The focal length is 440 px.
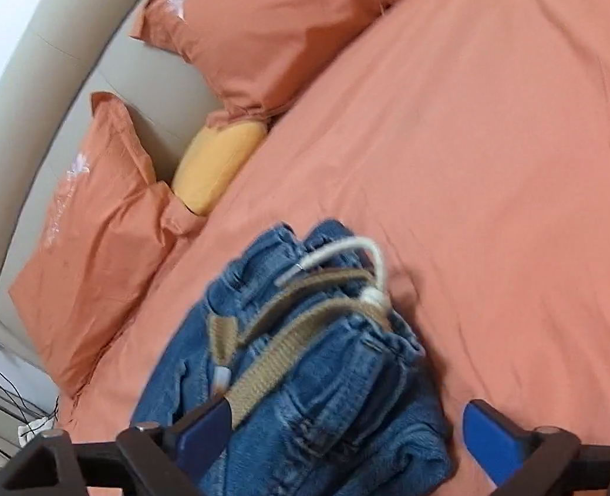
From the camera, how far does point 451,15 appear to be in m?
0.403

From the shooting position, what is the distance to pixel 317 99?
592 millimetres

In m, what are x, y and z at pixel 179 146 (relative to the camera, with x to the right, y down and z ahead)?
(-0.276, -0.225, 0.912)

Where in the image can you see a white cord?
[378,262]

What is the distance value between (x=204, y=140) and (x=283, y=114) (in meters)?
0.162

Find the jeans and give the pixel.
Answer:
[330, 403]

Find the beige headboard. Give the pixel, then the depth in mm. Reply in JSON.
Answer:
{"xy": [20, 80], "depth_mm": 840}

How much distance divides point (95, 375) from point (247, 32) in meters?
0.749

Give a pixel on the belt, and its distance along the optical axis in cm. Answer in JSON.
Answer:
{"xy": [283, 351], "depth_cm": 15.5}

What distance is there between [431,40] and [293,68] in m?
0.314

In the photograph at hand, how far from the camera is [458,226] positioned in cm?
21.6

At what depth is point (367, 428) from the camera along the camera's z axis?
0.443 feet

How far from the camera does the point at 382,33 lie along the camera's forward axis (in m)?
0.557

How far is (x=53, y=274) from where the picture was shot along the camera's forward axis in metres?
0.846

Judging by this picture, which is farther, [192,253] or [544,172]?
[192,253]

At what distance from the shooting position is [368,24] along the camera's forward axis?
2.111 feet

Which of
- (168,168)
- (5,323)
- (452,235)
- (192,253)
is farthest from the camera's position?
(5,323)

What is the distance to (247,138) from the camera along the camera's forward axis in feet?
2.333

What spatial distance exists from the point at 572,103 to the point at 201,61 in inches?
27.49

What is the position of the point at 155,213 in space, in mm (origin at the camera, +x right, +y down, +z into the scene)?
(-268, -66, 752)

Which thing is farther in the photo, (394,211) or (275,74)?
(275,74)
